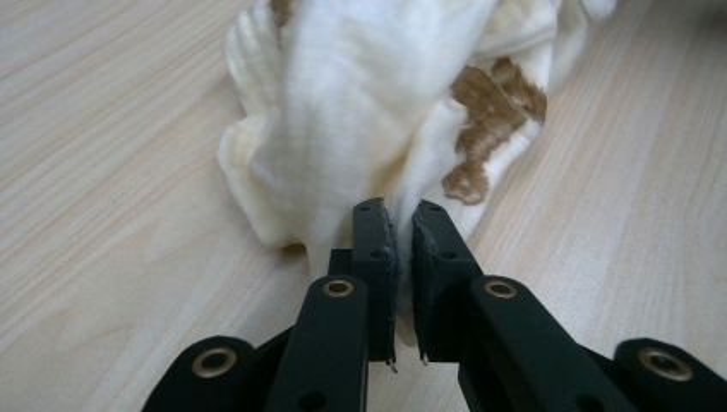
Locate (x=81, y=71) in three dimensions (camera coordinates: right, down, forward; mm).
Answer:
(-135, -65, 177)

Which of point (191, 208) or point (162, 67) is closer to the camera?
point (191, 208)

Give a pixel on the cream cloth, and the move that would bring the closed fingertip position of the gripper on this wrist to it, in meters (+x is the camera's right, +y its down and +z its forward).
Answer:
[360, 110], offset (-0.010, -0.032, -0.018)

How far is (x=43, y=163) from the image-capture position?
15.3 centimetres

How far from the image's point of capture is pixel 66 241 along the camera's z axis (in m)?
0.139

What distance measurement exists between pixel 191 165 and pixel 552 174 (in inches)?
6.08

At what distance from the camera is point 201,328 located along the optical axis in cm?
12.7

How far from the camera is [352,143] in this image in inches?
3.76

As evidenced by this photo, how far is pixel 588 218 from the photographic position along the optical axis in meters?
0.152

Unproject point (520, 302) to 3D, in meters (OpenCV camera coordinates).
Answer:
(0.028, 0.017, 0.065)

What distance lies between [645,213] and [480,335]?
0.135 meters

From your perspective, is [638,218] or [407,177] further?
[638,218]

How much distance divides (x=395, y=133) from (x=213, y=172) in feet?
0.294

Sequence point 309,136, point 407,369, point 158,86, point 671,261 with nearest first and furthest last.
point 309,136, point 407,369, point 671,261, point 158,86

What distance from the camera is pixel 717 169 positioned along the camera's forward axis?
0.166m

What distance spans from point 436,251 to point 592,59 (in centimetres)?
18.0

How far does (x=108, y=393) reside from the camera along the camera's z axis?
0.117 metres

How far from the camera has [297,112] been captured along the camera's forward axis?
0.313 ft
